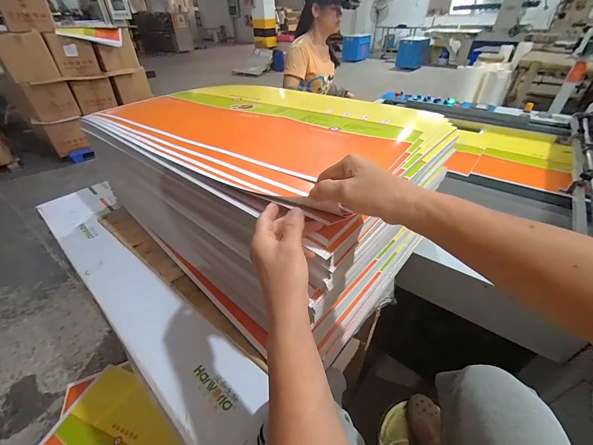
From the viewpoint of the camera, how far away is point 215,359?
50.0 cm

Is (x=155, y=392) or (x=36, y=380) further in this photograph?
(x=36, y=380)

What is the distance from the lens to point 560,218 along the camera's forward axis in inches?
32.89

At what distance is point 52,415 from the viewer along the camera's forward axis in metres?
1.09

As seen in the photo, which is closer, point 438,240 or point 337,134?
point 438,240

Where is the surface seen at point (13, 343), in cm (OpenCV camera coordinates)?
(-141.1, 60.1, 134.0)

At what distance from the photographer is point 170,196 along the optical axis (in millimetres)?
552

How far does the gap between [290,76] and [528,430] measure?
1473 mm

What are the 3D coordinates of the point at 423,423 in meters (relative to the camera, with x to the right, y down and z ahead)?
(0.331, 0.523, 0.701)

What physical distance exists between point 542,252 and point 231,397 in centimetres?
46.7

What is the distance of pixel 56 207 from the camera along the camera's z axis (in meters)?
0.87

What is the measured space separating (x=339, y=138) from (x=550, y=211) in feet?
2.56

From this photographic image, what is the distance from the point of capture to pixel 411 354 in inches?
44.59

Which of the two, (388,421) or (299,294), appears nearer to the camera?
(299,294)

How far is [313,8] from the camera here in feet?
4.09

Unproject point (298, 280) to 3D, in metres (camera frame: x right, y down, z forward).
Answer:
(0.002, 0.059, 0.276)

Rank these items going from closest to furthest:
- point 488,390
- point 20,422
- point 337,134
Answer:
point 488,390 < point 337,134 < point 20,422

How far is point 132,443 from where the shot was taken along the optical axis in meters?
1.04

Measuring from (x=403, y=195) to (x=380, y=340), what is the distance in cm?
111.7

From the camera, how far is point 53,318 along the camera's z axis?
1.56 metres

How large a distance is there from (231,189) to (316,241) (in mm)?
167

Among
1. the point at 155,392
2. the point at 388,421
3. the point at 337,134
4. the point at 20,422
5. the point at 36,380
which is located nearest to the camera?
the point at 155,392

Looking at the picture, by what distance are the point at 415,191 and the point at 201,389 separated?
464 millimetres
